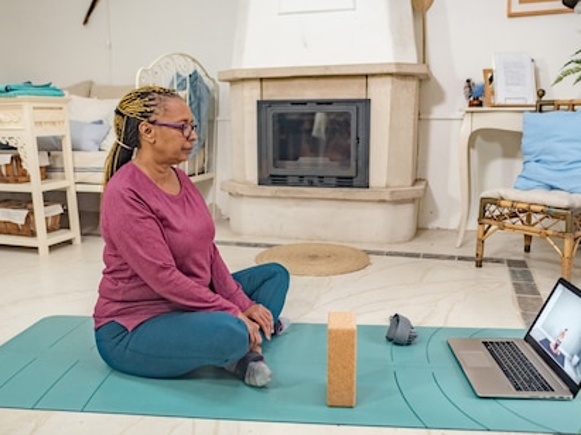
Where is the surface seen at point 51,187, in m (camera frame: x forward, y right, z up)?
(3.36, -1.46, 0.19)

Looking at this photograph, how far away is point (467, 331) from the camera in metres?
2.16

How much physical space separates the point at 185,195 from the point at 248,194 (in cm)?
193

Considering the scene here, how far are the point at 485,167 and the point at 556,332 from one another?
2.32 meters

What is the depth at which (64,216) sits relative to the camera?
4.47 metres

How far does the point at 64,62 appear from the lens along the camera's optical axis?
4.60m

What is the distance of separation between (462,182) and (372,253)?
722 millimetres

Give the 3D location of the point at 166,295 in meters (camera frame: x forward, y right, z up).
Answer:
(1.64, -0.37, -0.23)

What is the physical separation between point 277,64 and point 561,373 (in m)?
2.60

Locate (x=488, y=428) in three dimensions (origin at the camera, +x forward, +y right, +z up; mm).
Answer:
(1500, 529, -565)

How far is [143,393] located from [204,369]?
0.23m

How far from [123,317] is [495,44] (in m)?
3.13

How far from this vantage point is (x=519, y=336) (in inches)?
82.9

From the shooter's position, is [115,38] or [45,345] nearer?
[45,345]

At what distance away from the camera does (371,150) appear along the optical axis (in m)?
3.58

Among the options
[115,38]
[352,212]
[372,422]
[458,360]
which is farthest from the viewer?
[115,38]

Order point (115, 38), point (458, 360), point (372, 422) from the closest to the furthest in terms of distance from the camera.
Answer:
1. point (372, 422)
2. point (458, 360)
3. point (115, 38)

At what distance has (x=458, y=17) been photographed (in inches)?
149

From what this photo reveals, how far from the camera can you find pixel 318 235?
373cm

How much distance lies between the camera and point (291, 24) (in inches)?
142

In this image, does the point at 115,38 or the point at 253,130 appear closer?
the point at 253,130

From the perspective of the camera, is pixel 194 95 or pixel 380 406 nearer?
pixel 380 406

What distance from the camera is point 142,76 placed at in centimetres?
376
